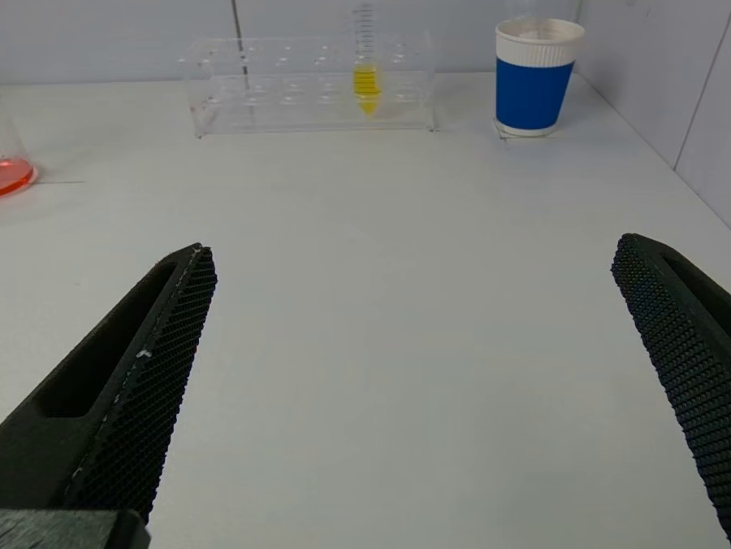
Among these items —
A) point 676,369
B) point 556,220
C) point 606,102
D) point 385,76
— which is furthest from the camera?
point 606,102

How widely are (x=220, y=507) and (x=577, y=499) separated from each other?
5.97 inches

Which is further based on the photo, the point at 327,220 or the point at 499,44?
the point at 499,44

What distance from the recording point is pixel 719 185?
38.5 cm

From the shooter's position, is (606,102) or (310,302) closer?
(310,302)

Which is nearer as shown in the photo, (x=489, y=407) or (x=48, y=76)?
(x=489, y=407)

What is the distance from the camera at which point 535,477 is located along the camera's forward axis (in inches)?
9.04

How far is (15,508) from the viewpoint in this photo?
63 millimetres

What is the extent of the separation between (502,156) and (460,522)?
1.120 feet

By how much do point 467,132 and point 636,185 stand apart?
16.4cm

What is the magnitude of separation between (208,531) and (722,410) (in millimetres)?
199

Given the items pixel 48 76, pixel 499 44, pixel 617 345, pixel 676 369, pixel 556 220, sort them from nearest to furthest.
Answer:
pixel 676 369 < pixel 617 345 < pixel 556 220 < pixel 499 44 < pixel 48 76

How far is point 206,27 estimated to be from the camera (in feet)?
2.07

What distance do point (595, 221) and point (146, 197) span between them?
352 mm

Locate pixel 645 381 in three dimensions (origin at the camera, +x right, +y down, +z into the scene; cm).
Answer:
(14.4, 5.5, 26.9)

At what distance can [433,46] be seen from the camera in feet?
1.98

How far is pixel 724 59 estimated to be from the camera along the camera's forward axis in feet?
1.24

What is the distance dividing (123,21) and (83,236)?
366 millimetres

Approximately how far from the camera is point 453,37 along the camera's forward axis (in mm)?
637

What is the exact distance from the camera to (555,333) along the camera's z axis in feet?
0.98

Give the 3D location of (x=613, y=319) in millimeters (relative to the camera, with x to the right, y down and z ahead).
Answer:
(145, 26, 305)

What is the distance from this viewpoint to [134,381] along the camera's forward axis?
0.08 meters

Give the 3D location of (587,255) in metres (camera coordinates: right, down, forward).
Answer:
(0.150, -0.013, 0.354)
